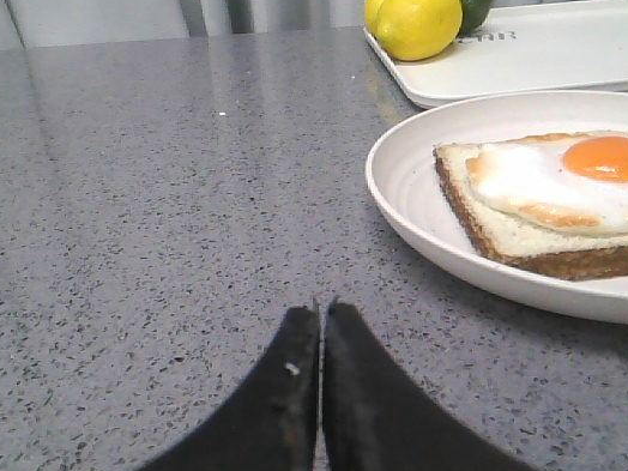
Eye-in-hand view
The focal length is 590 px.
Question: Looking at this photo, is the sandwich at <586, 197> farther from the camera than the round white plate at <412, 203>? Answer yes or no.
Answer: no

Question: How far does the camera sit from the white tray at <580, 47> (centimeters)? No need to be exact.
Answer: 51

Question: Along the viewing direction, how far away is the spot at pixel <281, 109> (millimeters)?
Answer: 433

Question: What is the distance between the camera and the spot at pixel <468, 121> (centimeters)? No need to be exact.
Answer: 34

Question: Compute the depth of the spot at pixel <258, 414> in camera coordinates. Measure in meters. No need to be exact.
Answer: 0.08

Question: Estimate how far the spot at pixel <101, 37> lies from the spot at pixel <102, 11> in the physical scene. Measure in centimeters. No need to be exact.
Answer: 3

